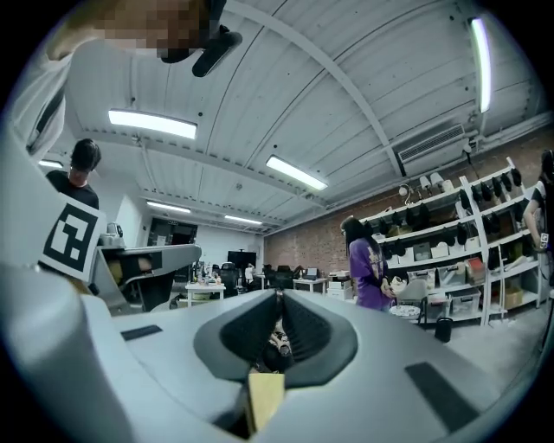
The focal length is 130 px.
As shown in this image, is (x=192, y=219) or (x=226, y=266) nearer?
(x=226, y=266)

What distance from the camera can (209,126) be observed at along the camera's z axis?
147.4 centimetres

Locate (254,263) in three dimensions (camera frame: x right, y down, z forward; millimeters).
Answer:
(-938, 1474, 4954)

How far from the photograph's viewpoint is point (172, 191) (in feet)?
9.664

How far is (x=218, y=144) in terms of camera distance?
1.809m

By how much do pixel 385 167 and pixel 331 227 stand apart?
1972 millimetres

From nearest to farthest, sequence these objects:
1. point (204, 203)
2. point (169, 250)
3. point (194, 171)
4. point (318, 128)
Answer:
point (169, 250)
point (318, 128)
point (194, 171)
point (204, 203)

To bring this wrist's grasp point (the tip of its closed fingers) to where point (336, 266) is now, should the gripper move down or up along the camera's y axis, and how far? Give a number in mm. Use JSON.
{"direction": "down", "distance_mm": 961}

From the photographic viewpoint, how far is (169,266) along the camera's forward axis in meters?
0.127

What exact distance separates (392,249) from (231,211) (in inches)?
166.11

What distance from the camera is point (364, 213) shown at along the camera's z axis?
2.728 meters

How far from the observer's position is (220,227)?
4686mm

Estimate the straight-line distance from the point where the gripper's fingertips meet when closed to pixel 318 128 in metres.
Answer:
2.136

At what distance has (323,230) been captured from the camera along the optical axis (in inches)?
144.08

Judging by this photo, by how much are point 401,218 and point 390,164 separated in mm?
1278

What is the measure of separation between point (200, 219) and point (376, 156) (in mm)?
5327

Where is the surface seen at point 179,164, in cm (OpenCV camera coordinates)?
(-196.9, -121.0, 209.4)

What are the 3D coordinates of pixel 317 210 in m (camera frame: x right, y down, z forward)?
(1.180, -0.464, 3.935)

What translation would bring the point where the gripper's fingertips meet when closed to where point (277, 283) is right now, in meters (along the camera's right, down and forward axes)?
(-0.038, 1.585, 3.437)

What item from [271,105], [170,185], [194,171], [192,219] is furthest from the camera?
[192,219]

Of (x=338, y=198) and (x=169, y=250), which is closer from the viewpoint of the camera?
(x=169, y=250)

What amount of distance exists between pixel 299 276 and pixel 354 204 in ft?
8.271

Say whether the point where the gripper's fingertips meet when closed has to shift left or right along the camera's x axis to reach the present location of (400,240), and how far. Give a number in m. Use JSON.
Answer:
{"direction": "right", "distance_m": 1.831}

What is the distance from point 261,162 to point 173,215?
3867 mm

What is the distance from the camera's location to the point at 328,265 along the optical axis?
128.17 inches

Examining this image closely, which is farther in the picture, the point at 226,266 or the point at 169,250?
the point at 226,266

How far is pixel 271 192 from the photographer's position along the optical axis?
3.299 metres
